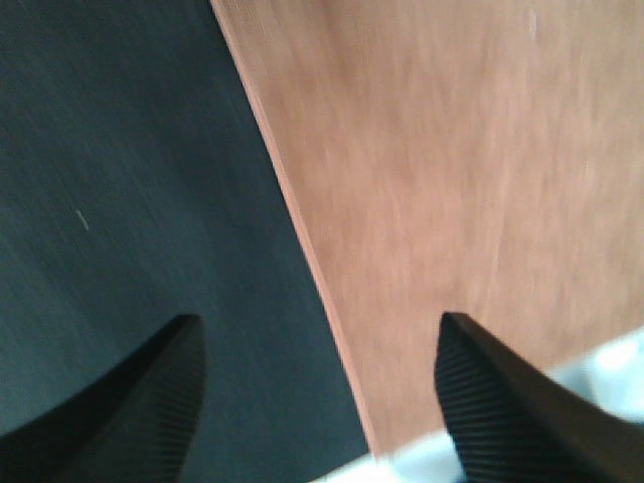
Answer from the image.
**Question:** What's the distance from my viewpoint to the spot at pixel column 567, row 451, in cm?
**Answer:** 6.6 centimetres

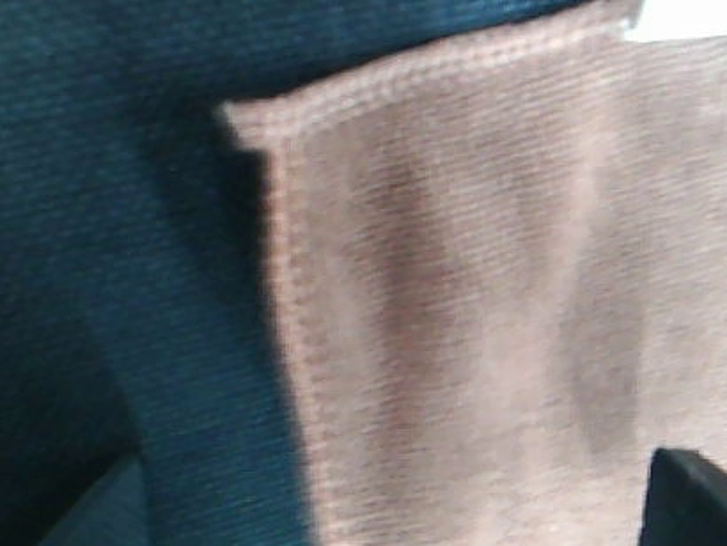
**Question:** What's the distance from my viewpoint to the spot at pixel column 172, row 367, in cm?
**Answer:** 11.2 centimetres

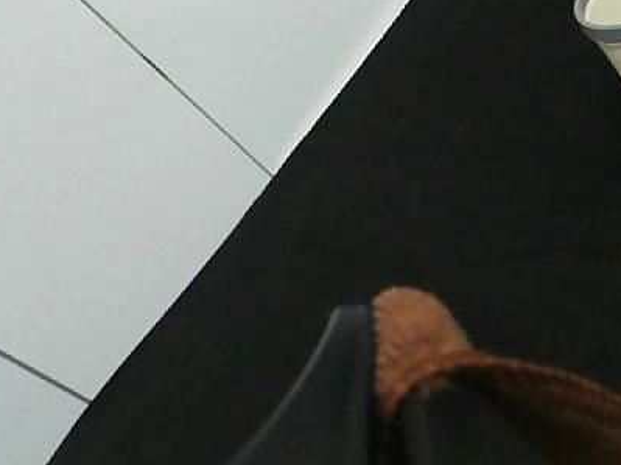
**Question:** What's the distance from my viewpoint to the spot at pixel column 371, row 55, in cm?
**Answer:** 115.5 centimetres

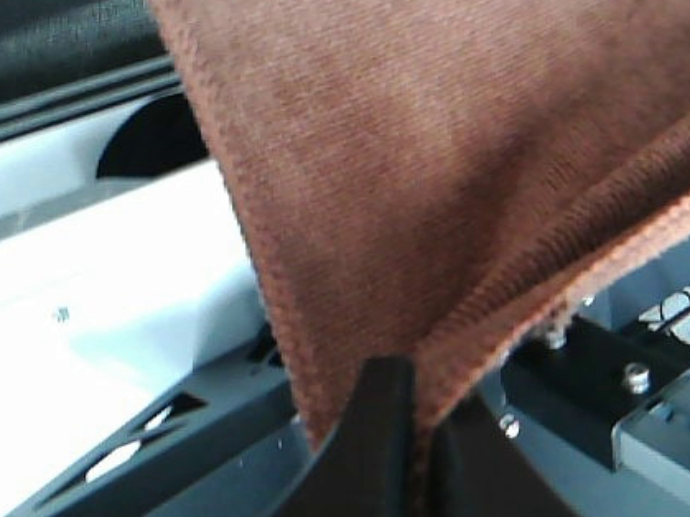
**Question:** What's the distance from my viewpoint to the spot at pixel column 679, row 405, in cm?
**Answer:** 28.9 centimetres

